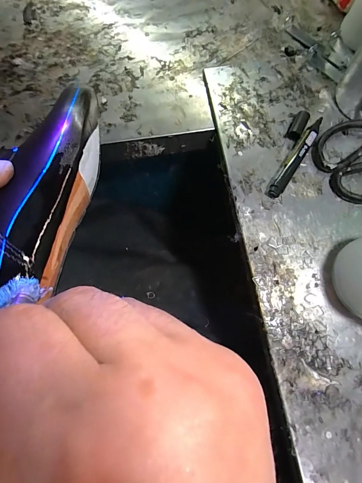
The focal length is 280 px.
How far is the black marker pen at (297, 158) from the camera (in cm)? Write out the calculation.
Edges: (321, 117), (269, 197)
Real span parallel to the image plane ≈ 11.6 cm
Apparent span = √((321 − 269)² + (197 − 117)²) = 95 px
Distance from the camera = focal length × real span / apparent span = 280 × 11.6 / 95 = 34.2 cm
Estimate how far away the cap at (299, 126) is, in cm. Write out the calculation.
Edges: (305, 110), (290, 140)
Real span parallel to the image plane ≈ 4.2 cm
Apparent span = √((305 − 290)² + (140 − 110)²) = 34 px
Distance from the camera = focal length × real span / apparent span = 280 × 4.2 / 34 = 34.6 cm
